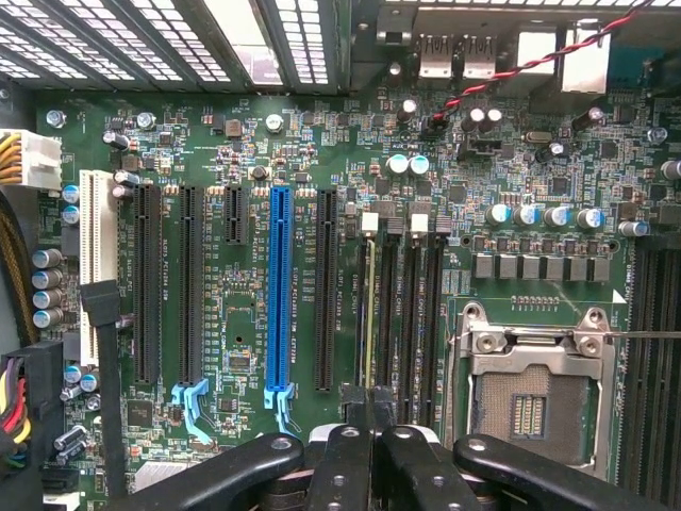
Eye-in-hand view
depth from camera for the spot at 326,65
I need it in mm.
around 156 millimeters

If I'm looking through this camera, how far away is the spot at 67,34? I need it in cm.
around 13.7 centimeters

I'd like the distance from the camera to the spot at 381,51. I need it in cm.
around 17.3 centimeters

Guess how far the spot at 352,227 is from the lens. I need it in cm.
around 18.9 centimeters

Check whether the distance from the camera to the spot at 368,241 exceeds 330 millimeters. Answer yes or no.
no

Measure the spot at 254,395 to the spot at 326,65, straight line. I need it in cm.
around 14.6 centimeters

